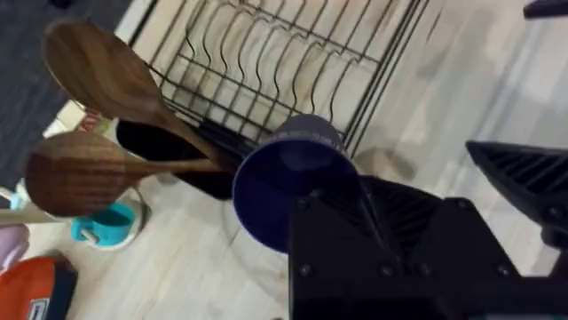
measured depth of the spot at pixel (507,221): 16.7 in
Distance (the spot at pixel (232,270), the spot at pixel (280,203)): 11.3 in
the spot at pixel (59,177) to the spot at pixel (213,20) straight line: 12.8 in
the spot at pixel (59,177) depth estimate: 10.3 in
